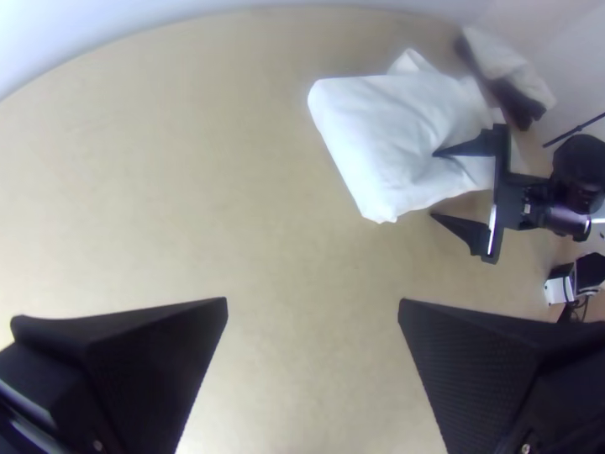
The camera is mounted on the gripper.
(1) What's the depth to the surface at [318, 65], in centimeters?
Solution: I'd say 37.2 centimeters.
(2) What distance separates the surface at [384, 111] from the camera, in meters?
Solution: Estimated at 0.309 meters.
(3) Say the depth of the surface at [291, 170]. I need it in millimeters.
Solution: I'd say 314 millimeters.
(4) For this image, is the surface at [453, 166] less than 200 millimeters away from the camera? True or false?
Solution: false
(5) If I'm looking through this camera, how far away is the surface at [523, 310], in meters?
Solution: Depth: 0.380 meters.
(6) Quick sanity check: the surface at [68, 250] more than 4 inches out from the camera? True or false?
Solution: true
